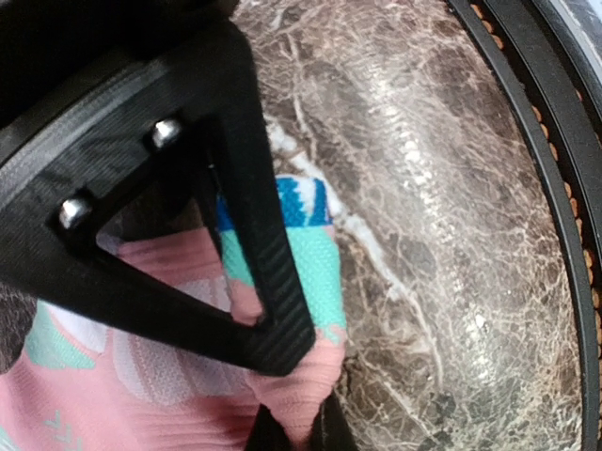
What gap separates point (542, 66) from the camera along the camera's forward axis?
0.306ft

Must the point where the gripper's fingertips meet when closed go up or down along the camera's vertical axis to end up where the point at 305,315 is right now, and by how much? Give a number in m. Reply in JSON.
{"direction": "up", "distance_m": 0.032}

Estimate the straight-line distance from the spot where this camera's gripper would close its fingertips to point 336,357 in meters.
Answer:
0.023

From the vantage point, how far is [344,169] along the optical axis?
10.4 cm

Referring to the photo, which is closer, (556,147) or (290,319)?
(290,319)

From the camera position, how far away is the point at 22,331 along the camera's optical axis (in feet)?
0.406

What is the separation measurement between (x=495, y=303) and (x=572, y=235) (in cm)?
4.2

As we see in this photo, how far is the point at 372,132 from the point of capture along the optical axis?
10.3 cm

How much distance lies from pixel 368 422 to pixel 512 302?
2.59 inches

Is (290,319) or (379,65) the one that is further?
(379,65)

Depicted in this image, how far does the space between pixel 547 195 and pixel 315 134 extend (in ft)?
0.291

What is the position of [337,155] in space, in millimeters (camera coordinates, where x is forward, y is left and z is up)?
(104, -15, 24)

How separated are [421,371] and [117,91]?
4.45 inches

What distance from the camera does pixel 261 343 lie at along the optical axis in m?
0.072

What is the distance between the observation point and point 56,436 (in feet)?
0.346

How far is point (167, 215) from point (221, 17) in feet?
0.262

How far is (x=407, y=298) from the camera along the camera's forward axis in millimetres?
99

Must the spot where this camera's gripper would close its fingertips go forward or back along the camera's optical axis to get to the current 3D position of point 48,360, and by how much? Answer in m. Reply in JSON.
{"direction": "forward", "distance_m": 0.018}

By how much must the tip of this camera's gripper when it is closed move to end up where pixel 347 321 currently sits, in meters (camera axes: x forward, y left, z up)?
(0.009, -0.015, 0.023)

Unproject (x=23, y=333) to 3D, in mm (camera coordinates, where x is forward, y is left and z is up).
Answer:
(124, 144, -57)

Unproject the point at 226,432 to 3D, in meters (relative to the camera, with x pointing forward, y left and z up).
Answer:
(0.099, 0.024, -0.075)

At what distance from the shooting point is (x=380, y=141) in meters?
0.103

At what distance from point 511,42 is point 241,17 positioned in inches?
4.45

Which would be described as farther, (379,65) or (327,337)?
(379,65)

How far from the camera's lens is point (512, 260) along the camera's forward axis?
0.094 metres
